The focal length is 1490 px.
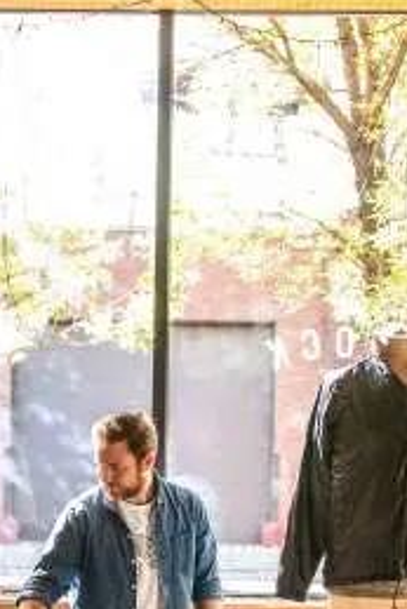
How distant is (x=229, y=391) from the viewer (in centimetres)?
600

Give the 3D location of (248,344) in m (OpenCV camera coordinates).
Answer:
(0.18, 0.16, 6.03)

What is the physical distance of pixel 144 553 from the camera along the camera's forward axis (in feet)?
15.9

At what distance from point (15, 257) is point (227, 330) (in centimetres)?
90

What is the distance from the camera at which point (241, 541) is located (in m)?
5.96

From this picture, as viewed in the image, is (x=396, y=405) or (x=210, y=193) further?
(x=210, y=193)

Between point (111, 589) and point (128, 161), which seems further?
point (128, 161)

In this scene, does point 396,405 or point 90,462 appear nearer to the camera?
point 396,405

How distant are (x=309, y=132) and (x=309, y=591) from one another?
1817 mm

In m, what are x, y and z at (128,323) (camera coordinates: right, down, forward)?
(-0.30, 0.08, 6.00)

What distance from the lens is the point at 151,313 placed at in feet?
19.6

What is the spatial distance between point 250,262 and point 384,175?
62cm

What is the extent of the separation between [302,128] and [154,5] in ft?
2.48

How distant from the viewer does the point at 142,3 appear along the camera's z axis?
6008mm

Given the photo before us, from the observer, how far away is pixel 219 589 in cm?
504

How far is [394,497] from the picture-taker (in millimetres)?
5062

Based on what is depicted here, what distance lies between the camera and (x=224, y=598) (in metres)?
5.72

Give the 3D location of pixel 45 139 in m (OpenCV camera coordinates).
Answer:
(-0.63, -0.66, 6.04)

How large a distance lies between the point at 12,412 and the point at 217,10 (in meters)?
1.79

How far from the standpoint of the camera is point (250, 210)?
6.04m

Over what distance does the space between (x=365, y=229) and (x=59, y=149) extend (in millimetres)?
1258
